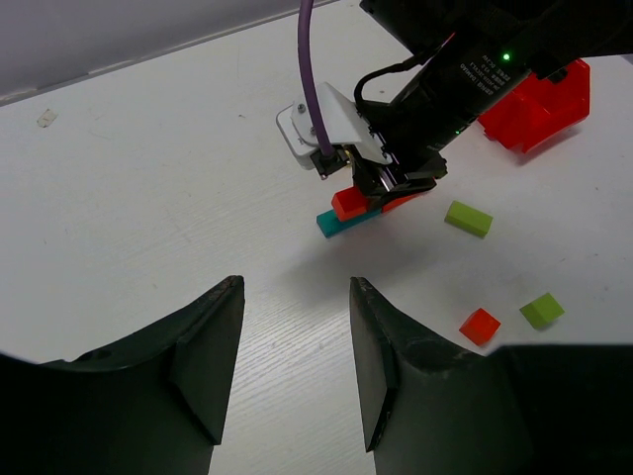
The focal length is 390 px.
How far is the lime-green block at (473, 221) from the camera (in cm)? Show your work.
Physical size ≈ 5.1 cm
Edge pixels: (448, 210), (489, 228)
Size in the image = √((489 − 448)² + (228 − 210)²) = 45 px
Depth = focal length × physical size / size in the image = 390 × 5.1 / 45 = 44.2 cm
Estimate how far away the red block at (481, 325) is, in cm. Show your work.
Physical size ≈ 3.1 cm
Edge pixels: (471, 339), (490, 315)
Size in the image = √((490 − 471)² + (339 − 315)²) = 31 px
Depth = focal length × physical size / size in the image = 390 × 3.1 / 31 = 39.0 cm
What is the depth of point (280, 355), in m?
0.393
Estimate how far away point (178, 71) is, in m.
0.577
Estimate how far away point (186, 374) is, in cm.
8.5
